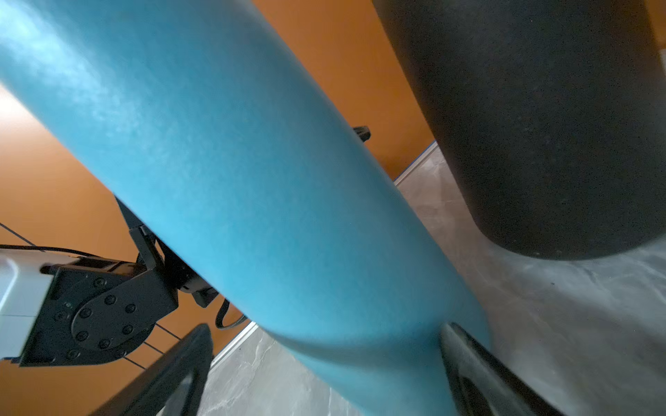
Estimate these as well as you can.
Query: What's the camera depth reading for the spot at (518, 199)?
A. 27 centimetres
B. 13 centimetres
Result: B
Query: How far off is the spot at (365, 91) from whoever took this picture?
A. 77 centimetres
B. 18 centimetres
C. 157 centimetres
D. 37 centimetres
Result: D
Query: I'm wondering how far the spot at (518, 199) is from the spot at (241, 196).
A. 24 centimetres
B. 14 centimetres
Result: B
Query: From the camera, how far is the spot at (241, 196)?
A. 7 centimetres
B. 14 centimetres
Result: A
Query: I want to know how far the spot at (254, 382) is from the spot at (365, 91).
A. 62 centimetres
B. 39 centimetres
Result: B
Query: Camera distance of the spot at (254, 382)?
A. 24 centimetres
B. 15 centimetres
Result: A
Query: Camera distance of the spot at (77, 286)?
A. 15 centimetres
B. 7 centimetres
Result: A
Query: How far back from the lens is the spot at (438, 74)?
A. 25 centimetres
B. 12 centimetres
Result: B
